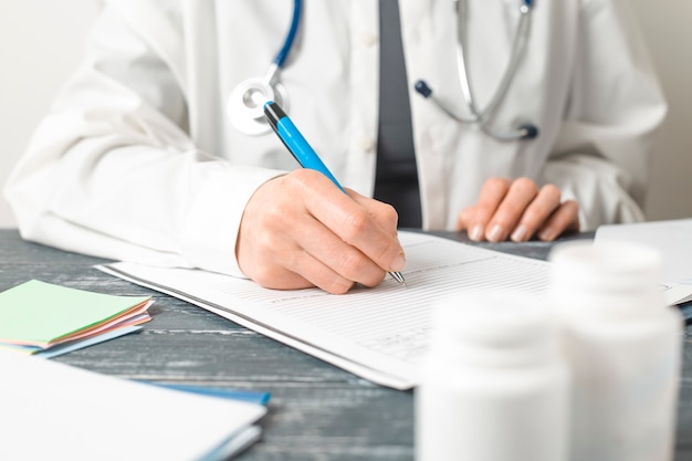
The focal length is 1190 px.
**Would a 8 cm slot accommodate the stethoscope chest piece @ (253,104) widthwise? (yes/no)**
Yes.

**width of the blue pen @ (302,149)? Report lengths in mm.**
Just about 12 mm.

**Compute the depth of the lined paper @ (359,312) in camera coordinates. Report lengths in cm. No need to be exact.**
It's about 67 cm away.

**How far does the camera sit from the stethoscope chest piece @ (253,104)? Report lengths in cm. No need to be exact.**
I'd estimate 92 cm.

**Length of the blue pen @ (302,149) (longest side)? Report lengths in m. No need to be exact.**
I'd say 0.15 m.

